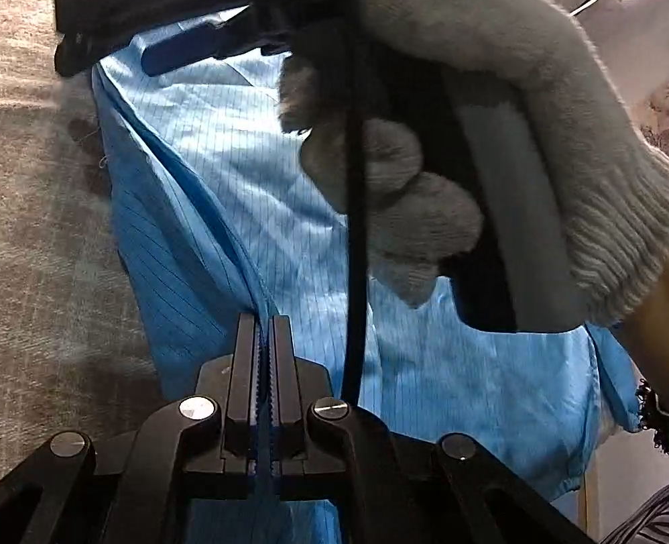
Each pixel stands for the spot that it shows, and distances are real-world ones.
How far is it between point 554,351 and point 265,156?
0.345 m

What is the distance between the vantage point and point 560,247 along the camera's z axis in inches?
3.42

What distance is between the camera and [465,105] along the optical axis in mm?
83

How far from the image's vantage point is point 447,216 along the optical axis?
93 millimetres

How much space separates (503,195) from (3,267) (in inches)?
7.31

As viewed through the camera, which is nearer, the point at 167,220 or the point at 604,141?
the point at 604,141

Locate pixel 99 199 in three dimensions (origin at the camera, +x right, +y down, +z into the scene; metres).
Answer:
(-0.117, -0.035, 0.180)

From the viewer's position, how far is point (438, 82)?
0.273 feet

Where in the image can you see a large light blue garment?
(232, 200)

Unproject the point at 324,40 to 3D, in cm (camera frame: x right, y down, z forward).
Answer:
(-0.1, -5.6, 9.0)

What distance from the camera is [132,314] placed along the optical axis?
17.2 centimetres

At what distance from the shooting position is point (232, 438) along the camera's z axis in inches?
3.12

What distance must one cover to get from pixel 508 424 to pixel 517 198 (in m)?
0.267

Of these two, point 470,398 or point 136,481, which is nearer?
point 136,481

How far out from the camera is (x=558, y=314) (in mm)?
92

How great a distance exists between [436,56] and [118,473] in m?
0.105

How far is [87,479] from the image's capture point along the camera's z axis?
0.060m

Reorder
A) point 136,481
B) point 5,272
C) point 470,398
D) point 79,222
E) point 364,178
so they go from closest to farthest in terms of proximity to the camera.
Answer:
point 136,481 → point 364,178 → point 5,272 → point 79,222 → point 470,398
